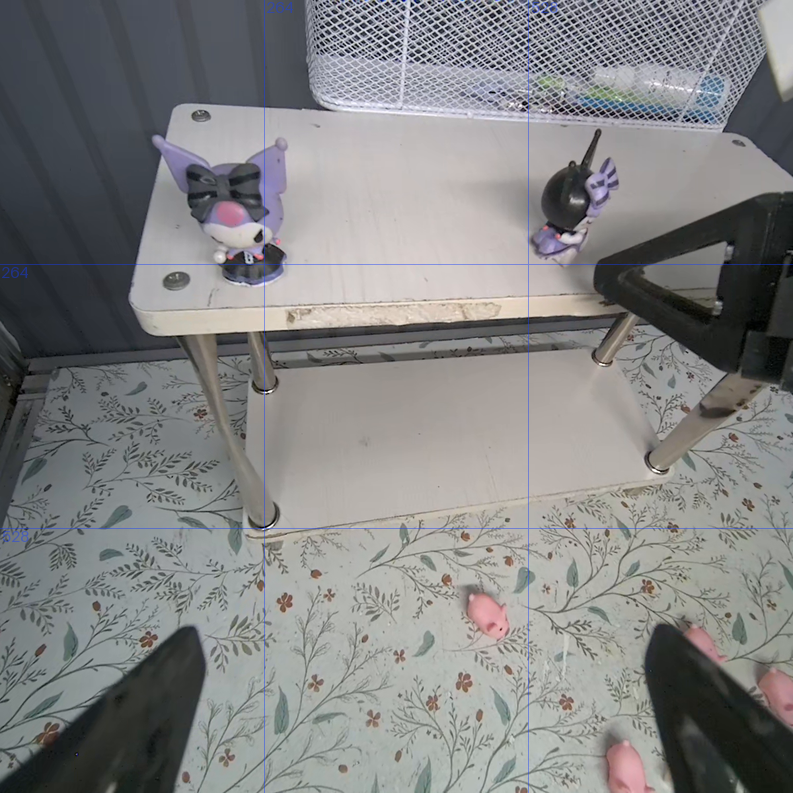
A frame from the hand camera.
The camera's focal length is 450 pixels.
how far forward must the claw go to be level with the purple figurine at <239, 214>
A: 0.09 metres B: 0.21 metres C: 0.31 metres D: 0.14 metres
D

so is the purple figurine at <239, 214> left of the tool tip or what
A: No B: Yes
B

